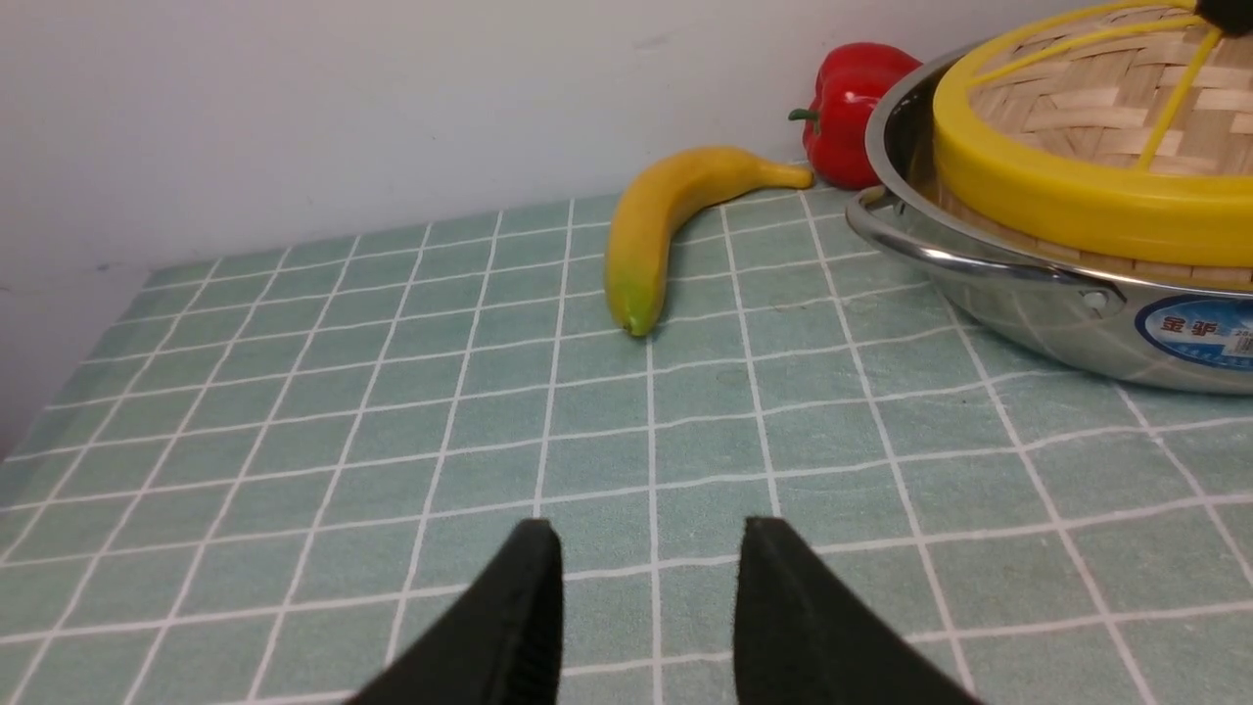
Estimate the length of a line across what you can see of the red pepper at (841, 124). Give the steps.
Real size ≈ 7.8 cm
Edges: (823, 178), (871, 43)
Apparent size = √((871 − 823)² + (178 − 43)²) = 143 px
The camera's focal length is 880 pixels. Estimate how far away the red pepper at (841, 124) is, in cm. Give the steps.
Distance = focal length × real size ÷ apparent size = 880 × 7.8 ÷ 143 = 48.0 cm
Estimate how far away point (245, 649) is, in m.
0.313
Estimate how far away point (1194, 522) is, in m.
0.296
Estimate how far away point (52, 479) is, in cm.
40.8
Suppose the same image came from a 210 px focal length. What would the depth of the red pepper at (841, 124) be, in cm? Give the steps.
Distance = focal length × real size ÷ apparent size = 210 × 7.8 ÷ 143 = 11.5 cm
